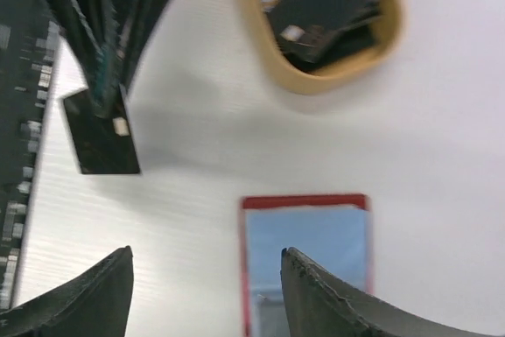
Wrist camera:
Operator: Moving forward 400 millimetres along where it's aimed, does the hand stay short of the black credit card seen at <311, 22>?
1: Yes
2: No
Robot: 2
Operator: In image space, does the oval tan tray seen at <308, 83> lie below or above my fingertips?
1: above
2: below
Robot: 1
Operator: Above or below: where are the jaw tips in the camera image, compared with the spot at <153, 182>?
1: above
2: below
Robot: 2
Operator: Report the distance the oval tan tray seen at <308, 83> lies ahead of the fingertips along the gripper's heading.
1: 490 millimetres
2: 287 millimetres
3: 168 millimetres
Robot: 3
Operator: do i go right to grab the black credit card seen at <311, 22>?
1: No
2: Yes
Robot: 2
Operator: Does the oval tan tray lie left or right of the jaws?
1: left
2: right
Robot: 2
